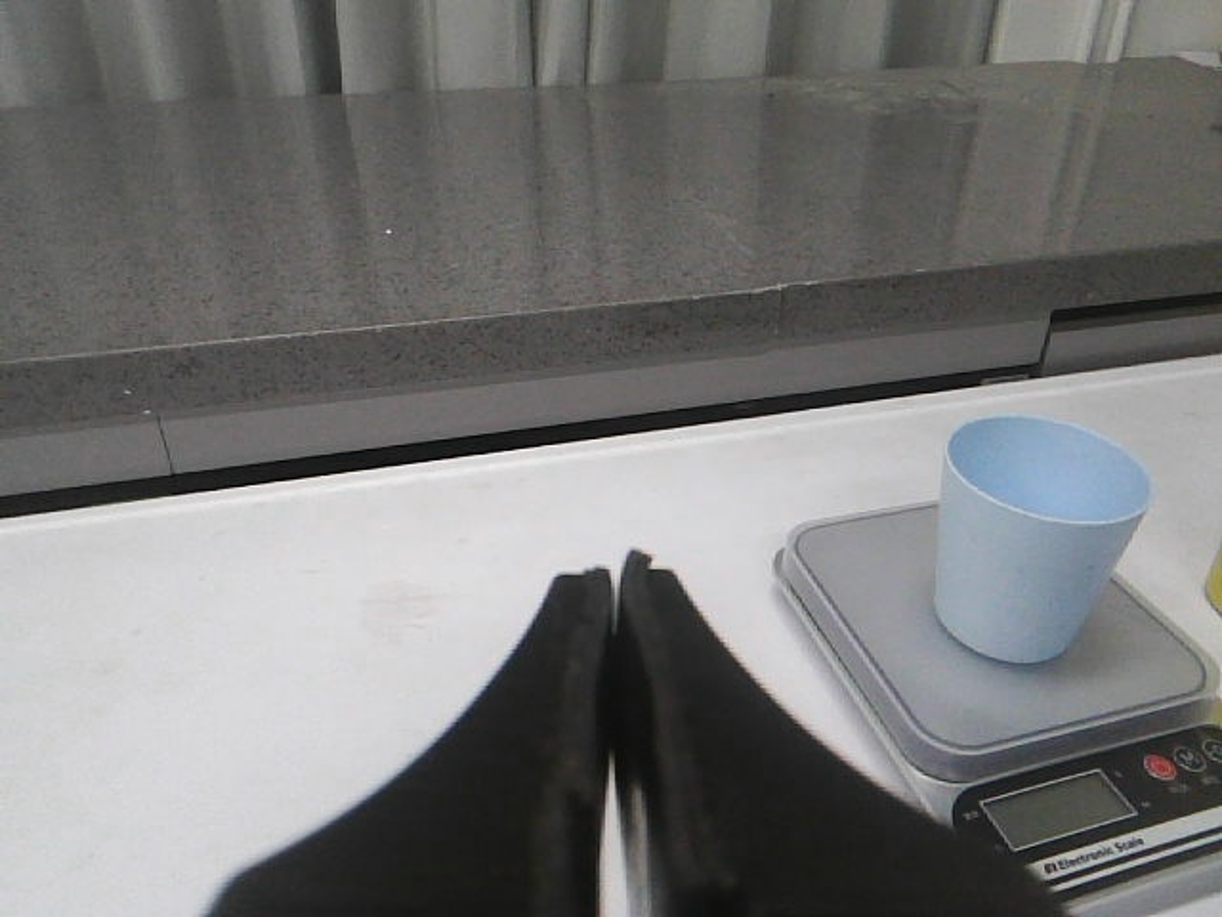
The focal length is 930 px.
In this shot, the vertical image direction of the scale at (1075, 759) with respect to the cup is down.
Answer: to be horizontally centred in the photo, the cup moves left.
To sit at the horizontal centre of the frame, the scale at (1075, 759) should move left.
